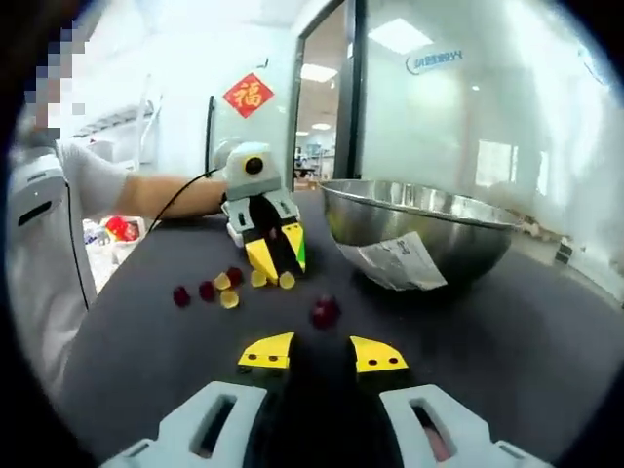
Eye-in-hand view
Is the bowl seen at (x=419, y=229) nearer to the camera than the point at (x=314, y=103), or the other way round?
=> bowl seen at (x=419, y=229)
Figure out whether the point at (x=406, y=98) or the label seen at (x=395, y=262) is nearer the camera.
=> label seen at (x=395, y=262)
Checking: how far is the point at (x=343, y=152) from my camera right now (millimetres)? Number only.
=> 886
Is the distance from the camera to the point at (x=240, y=263) smaller than the distance from the camera to the point at (x=449, y=118)?
=> yes
From where this photo was taken, how far away is the point at (x=293, y=136) (millimetres)? Number only.
=> 1644
